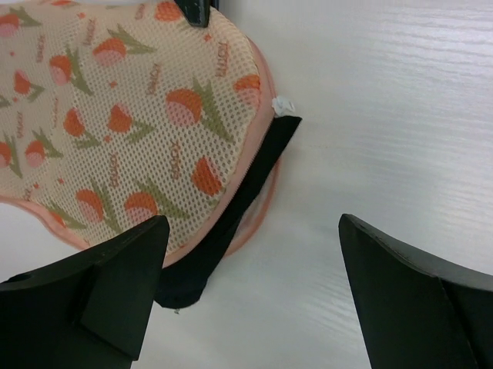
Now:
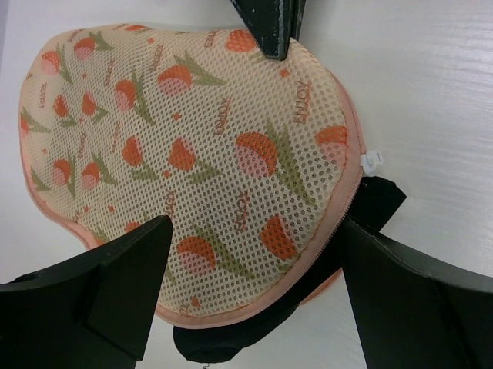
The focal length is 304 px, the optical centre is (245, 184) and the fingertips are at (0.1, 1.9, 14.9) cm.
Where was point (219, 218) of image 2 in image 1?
[157, 171]
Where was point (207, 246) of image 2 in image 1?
[150, 198]
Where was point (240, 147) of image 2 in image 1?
[170, 103]
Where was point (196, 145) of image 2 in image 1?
[132, 108]
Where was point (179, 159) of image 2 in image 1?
[117, 123]
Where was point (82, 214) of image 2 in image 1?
[33, 192]
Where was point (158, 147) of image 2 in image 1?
[97, 115]
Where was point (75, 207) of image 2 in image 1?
[24, 186]
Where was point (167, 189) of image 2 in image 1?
[109, 153]
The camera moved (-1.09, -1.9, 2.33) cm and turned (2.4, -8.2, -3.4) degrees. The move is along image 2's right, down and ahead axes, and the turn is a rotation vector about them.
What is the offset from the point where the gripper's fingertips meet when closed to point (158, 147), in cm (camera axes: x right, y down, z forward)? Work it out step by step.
In image 1: (97, 115)
Lens distortion: small
With the camera's turn undone = (97, 115) rotated by (-2.4, 8.2, 3.4) degrees = (152, 125)
Shift in y = 125 - 147 = -22 px
Pixels from centre = 125 - 184 = -59 px
Depth = (focal length * move down - pixels from centre * move ahead) / shift = (304 * (-1.9) - (-59) * 2.33) / (-22) = (-577.6 - (-137.47)) / (-22) = -440.13 / (-22) = 20.0 cm
Right of the camera = (x - centre x) * depth / focal length = (158 - 245) * 20.0 / 304 = -5.7 cm
Down from the camera = (y - centre y) * depth / focal length = (147 - 184) * 20.0 / 304 = -2.4 cm
From the fingertips = (right, down, depth) - fingertips = (-5.7, -2.4, 20.0) - (0.1, 1.9, 14.9) = (-5.8, -4.3, 5.1) cm
Between the fingers? no
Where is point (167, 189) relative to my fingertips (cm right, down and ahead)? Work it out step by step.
In image 1: (109, 153)
Lens distortion: small
With the camera's turn undone = (109, 153) rotated by (-2.4, 8.2, 3.4) degrees = (160, 161)
Shift in y = 161 - 189 = -28 px
Pixels from centre = 161 - 184 = -23 px
Depth = (focal length * move down - pixels from centre * move ahead) / shift = (304 * (-1.9) - (-23) * 2.33) / (-28) = (-577.6 - (-53.59)) / (-28) = -524.01 / (-28) = 18.7 cm
Right of the camera = (x - centre x) * depth / focal length = (167 - 245) * 18.7 / 304 = -4.8 cm
Down from the camera = (y - centre y) * depth / focal length = (189 - 184) * 18.7 / 304 = 0.3 cm
From the fingertips = (right, down, depth) - fingertips = (-4.8, 0.3, 18.7) - (0.1, 1.9, 14.9) = (-4.9, -1.6, 3.8) cm
Between the fingers? no
